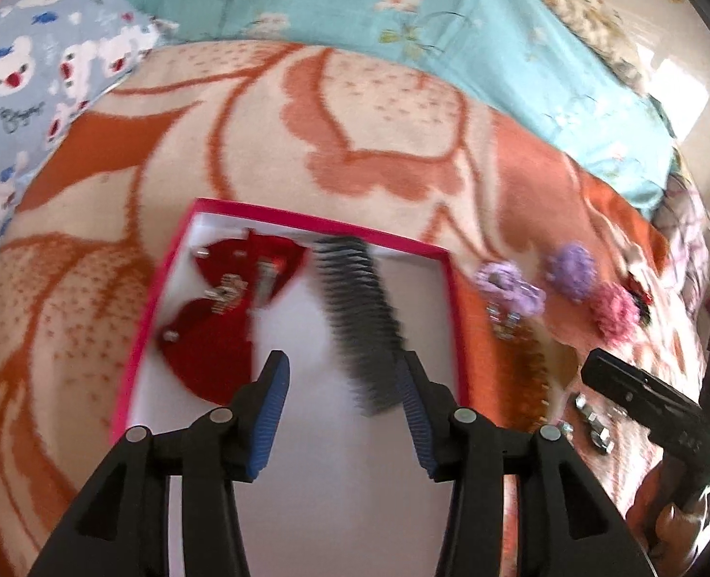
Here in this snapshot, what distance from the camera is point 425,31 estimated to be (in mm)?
290

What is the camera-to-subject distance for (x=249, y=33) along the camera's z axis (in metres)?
0.279

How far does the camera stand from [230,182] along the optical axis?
241mm

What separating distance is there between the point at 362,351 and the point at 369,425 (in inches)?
2.03

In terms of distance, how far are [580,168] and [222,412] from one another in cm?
66.1

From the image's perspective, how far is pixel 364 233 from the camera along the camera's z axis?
0.747ft

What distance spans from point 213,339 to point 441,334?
0.166m

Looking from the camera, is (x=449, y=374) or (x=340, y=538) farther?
(x=449, y=374)

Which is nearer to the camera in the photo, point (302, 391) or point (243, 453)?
point (243, 453)

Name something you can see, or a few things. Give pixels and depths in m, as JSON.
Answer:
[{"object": "black comb", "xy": [356, 323], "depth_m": 0.211}, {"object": "red velvet bow", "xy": [211, 337], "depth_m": 0.159}, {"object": "red-rimmed box", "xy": [304, 219], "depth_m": 0.216}, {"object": "teal quilt", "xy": [405, 37], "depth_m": 0.301}]

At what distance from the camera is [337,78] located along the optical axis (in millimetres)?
309

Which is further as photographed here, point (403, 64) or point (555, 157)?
point (555, 157)

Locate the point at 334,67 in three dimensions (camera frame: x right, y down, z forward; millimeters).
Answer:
(-23, -281, 304)

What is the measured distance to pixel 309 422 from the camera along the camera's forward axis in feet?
0.556

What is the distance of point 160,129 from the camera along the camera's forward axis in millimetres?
233

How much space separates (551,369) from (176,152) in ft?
1.375

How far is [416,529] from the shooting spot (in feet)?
0.475

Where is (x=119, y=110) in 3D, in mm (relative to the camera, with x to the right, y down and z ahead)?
(-278, -211, 223)
